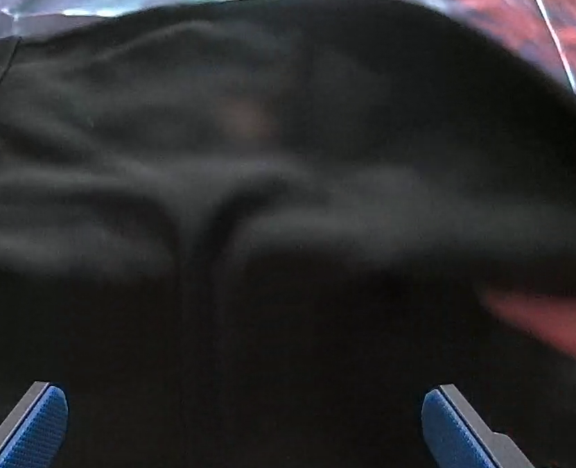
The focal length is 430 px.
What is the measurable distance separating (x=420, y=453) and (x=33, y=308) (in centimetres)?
13.7

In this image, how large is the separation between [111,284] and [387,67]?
0.17 meters

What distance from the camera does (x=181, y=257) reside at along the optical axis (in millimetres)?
130

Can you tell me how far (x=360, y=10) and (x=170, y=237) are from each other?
18.2 cm

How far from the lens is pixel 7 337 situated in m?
0.12

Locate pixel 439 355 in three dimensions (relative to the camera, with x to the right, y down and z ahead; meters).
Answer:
(0.052, 0.039, 0.133)

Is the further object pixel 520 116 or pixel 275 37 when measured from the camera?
pixel 275 37

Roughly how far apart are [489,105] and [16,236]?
0.718 ft

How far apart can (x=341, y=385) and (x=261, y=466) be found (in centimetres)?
3.4

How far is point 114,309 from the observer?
0.12 m

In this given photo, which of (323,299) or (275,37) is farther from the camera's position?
(275,37)

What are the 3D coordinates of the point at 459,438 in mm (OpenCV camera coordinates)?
(42, 47, 87)

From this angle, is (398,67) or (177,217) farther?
(398,67)

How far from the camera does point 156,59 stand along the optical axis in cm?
21.0

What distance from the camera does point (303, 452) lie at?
115mm

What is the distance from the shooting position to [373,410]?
0.402ft

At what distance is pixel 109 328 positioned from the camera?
0.12 m

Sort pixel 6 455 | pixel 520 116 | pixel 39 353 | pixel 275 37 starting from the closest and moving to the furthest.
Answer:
pixel 6 455
pixel 39 353
pixel 520 116
pixel 275 37

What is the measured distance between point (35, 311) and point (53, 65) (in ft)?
0.55

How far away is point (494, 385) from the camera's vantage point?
0.428 feet

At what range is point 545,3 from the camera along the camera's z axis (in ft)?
1.04

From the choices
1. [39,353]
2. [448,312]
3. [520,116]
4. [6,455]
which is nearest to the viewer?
[6,455]

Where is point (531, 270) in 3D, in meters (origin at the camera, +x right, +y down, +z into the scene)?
(0.096, 0.012, 0.147)
